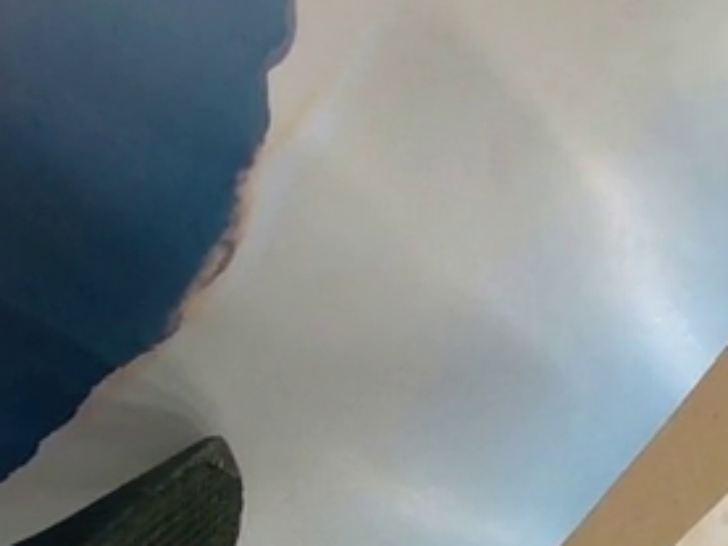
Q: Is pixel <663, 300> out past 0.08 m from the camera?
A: yep
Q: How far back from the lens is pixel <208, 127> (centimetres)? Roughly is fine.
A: 14
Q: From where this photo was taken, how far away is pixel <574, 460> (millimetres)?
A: 192
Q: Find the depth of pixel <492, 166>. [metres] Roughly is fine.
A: 0.16
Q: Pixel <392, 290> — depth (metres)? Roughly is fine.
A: 0.16
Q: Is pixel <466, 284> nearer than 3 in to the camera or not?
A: nope
